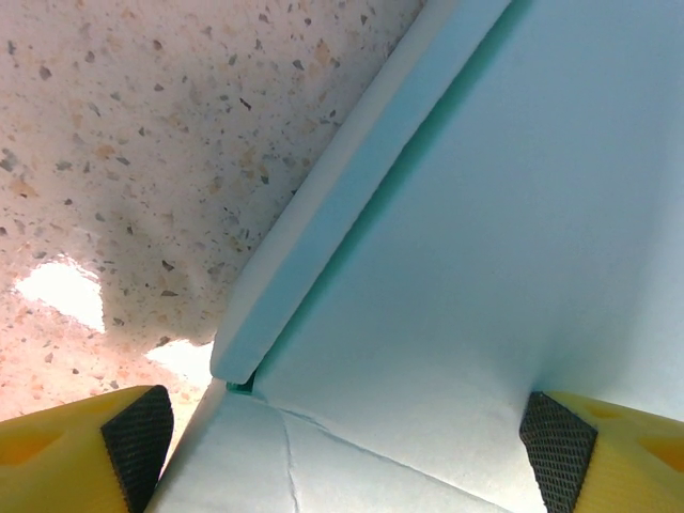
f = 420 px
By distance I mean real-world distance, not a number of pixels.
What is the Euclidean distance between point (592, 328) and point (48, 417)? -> 111 mm
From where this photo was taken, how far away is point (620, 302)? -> 92 mm
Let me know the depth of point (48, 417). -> 73 mm
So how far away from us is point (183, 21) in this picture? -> 88 mm
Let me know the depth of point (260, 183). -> 102 mm
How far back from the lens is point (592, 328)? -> 93 mm
